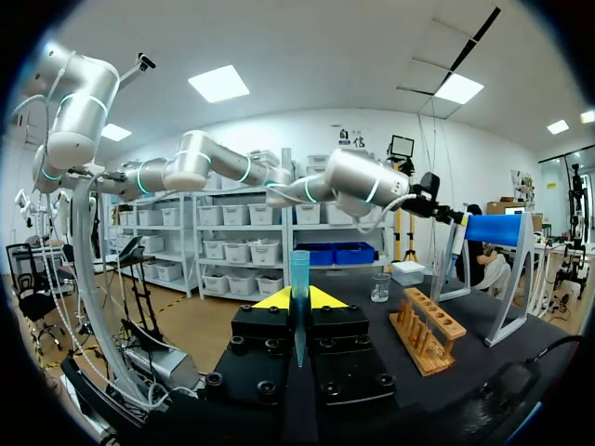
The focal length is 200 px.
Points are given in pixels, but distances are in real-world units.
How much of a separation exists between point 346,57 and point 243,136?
186.3 cm

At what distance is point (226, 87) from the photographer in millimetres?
1872

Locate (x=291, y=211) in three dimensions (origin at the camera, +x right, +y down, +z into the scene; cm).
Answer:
(-10.7, -6.0, 208.7)

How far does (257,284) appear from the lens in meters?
2.30

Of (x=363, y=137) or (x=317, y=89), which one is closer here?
(x=317, y=89)

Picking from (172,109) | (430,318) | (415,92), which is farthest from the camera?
(172,109)

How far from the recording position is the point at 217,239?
263.2cm

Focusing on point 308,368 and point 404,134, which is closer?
point 308,368

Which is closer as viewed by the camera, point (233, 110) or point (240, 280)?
point (240, 280)

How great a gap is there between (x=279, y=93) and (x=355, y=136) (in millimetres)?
1199

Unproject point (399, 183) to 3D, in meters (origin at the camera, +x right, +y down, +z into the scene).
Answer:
(0.215, -0.074, 0.389)

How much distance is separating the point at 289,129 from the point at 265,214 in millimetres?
1336

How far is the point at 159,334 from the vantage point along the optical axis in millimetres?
1096

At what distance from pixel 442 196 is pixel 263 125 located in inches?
112.94

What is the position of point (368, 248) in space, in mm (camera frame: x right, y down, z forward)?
(763, 359, 2122)

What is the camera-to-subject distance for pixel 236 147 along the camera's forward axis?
2.71 metres

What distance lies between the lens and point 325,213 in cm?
218.7

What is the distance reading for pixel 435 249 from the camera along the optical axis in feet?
7.66

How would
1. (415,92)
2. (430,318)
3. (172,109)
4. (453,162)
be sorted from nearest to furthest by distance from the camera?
(430,318) → (415,92) → (172,109) → (453,162)

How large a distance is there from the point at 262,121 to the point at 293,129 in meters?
0.51

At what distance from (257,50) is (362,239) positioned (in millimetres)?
2551

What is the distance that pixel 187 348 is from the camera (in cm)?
112.7

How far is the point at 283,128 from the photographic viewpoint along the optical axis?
103.66 inches
